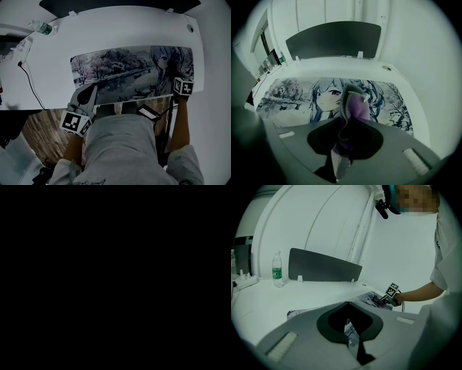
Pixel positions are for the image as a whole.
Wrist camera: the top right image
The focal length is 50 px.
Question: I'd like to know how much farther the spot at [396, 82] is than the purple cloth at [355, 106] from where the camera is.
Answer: 109 millimetres.

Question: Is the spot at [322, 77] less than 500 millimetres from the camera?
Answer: Yes.

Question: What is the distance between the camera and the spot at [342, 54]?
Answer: 372 millimetres.

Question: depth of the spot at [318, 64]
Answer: 312 millimetres.

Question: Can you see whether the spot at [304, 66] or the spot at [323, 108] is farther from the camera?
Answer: The spot at [304, 66].

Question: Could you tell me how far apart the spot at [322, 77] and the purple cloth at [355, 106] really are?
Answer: 191 millimetres.

